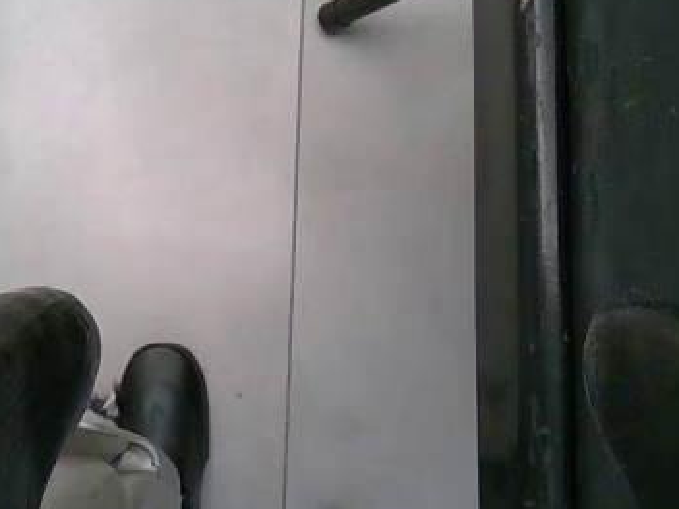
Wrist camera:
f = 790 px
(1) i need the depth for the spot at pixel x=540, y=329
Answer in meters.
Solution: I'd estimate 0.222 m.
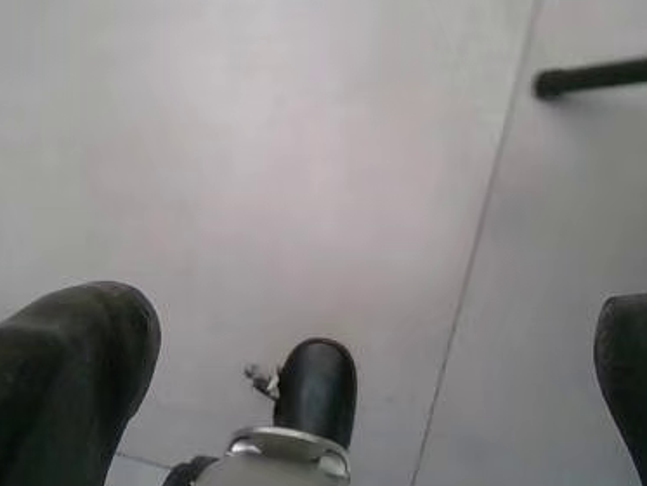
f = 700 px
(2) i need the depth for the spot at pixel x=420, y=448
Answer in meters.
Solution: I'd estimate 0.638 m.
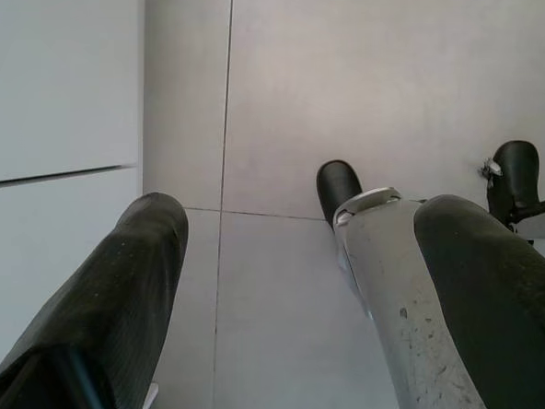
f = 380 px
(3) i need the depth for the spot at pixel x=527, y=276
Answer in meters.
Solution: I'd estimate 0.065 m.
